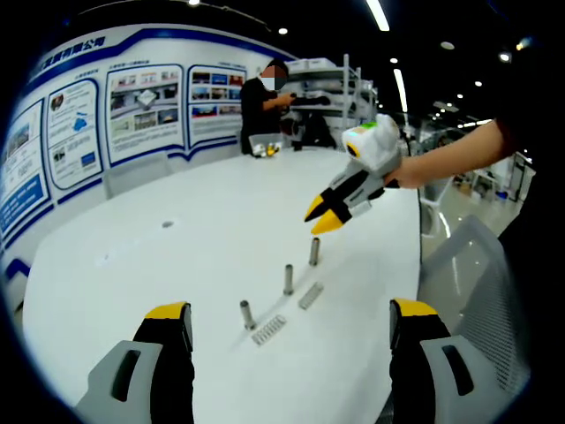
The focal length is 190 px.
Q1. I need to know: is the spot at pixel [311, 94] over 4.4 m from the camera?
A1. No

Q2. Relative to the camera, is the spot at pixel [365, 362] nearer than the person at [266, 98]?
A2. Yes

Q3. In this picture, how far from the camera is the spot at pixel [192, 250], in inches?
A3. 14.6

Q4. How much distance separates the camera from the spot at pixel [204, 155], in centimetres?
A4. 221.8

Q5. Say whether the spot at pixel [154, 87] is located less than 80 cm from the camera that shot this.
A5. No

